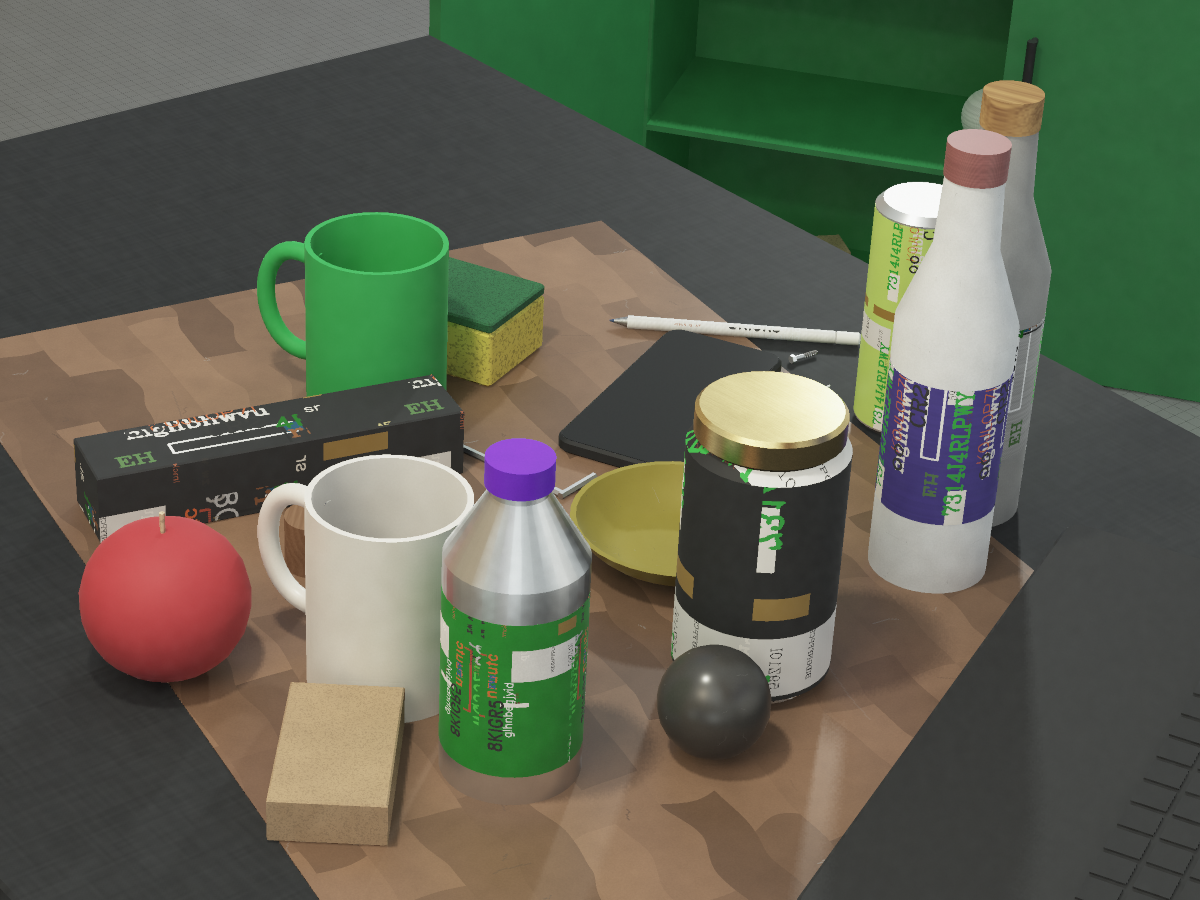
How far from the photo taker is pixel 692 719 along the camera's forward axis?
1172 mm

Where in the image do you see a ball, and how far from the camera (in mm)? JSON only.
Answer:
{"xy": [714, 702], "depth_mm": 1169}

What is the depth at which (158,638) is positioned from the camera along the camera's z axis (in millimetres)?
1192

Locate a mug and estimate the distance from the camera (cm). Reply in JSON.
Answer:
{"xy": [365, 307], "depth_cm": 139.2}

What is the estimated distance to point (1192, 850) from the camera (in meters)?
1.140

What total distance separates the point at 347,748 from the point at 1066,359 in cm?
203.7

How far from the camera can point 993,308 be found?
1.259 meters

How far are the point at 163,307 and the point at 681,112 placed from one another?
1.645 meters

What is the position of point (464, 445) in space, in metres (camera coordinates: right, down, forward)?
(-0.073, -0.002, 1.427)

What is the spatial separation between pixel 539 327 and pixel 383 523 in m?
0.306

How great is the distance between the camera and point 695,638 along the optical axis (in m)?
1.228

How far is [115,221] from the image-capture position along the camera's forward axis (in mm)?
1656

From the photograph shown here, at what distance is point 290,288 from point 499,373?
166mm

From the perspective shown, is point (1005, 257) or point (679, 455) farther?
point (679, 455)

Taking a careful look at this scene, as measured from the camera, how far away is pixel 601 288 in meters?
1.605

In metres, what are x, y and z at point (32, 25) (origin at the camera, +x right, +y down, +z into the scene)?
(-0.831, -0.622, 3.903)

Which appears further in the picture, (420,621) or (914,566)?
(914,566)

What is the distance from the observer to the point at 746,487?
1175 millimetres

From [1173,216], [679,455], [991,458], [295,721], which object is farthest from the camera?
[1173,216]
